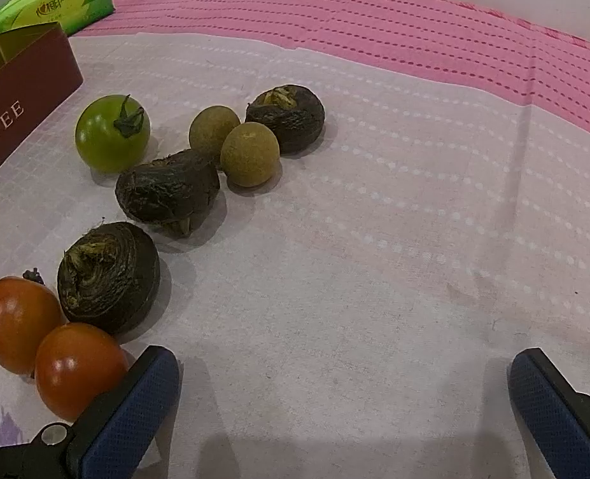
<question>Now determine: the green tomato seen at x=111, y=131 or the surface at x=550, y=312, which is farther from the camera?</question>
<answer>green tomato seen at x=111, y=131</answer>
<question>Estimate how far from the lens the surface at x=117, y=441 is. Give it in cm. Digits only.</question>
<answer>7.4</answer>
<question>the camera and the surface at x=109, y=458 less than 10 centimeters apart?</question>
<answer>yes</answer>
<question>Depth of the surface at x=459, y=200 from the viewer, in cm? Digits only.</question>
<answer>14.6</answer>
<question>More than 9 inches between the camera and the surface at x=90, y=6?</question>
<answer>yes</answer>
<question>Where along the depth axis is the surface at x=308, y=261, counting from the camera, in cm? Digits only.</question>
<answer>13.6</answer>
